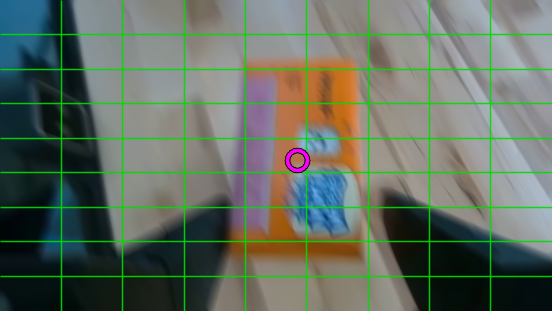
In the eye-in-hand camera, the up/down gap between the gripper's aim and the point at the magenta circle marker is 0.8 in up.
